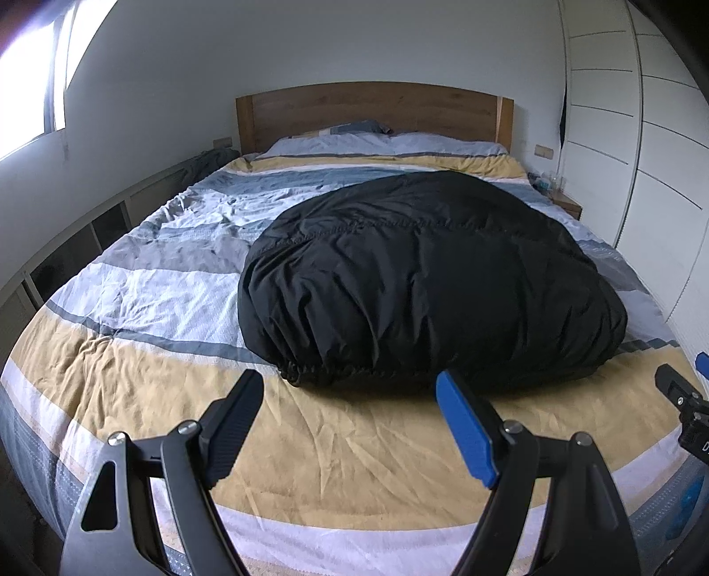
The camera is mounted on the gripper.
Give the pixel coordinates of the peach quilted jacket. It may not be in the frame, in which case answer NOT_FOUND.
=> NOT_FOUND
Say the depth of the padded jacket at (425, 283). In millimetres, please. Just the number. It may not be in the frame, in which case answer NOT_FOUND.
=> 239
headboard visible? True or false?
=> true
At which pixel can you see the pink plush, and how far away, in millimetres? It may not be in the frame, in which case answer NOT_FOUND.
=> NOT_FOUND
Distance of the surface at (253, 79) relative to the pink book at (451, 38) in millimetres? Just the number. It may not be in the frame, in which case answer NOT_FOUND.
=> NOT_FOUND
